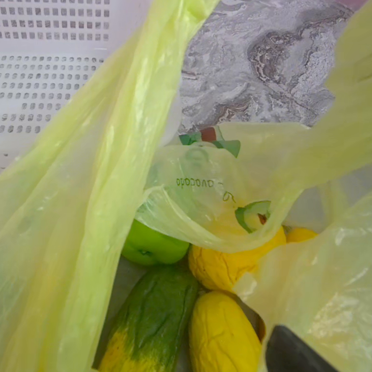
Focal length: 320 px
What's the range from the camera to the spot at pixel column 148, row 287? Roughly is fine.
Its depth is about 0.23 m.
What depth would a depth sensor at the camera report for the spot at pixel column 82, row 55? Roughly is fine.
0.39 m or so.
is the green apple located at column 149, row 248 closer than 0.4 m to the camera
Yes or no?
Yes
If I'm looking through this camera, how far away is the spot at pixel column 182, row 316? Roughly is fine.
That's 0.23 m.
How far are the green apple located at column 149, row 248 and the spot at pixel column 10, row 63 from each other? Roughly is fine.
Around 0.29 m.
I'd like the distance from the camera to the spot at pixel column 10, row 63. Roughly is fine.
Around 0.36 m.
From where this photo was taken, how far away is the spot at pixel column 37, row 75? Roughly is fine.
Depth: 0.36 m.
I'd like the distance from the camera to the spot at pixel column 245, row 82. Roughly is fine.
0.43 m or so.
